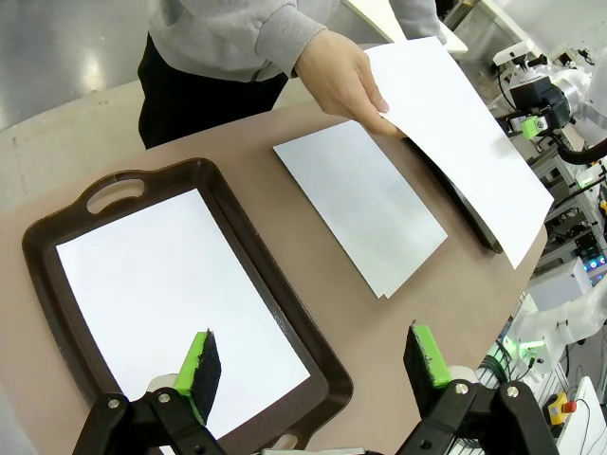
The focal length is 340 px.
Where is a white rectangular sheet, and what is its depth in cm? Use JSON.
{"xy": [370, 208], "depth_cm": 57.7}
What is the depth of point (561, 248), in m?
1.813
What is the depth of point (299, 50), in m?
0.337
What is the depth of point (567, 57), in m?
2.745
